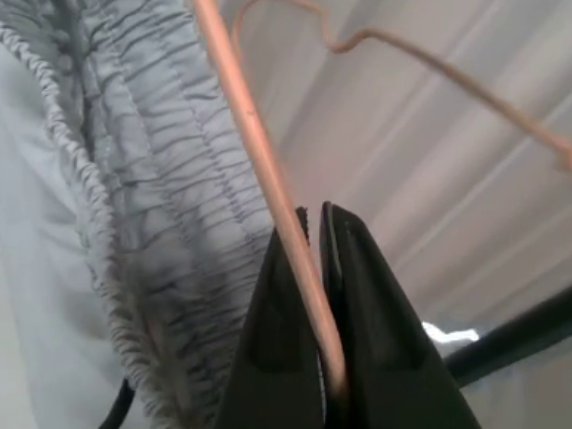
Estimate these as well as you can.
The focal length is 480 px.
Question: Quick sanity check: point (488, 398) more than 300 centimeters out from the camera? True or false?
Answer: false

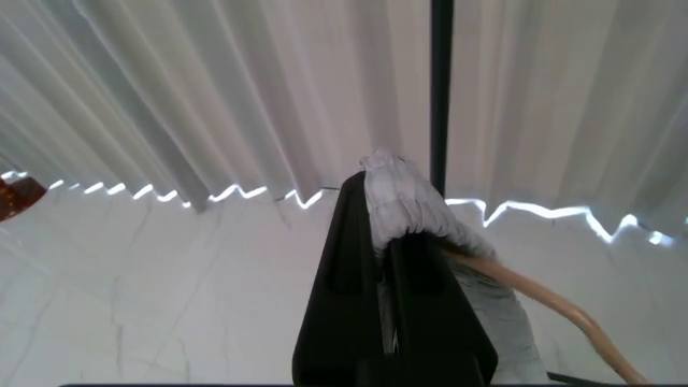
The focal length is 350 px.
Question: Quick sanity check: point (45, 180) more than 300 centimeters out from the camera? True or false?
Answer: false

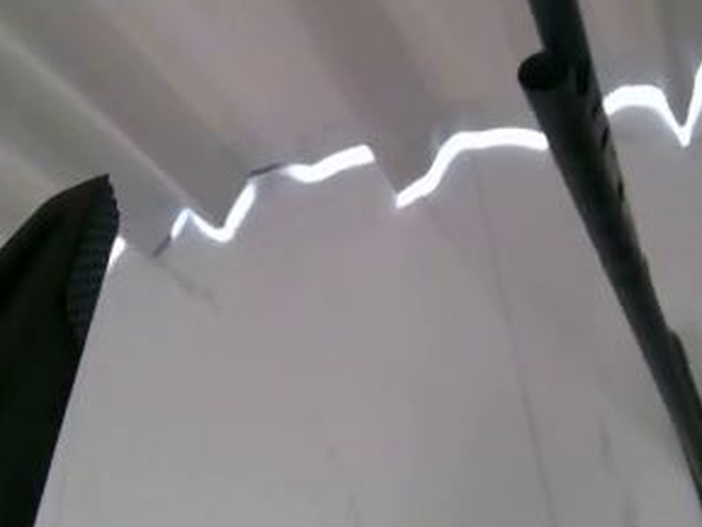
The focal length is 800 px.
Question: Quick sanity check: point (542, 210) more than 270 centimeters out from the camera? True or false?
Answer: false

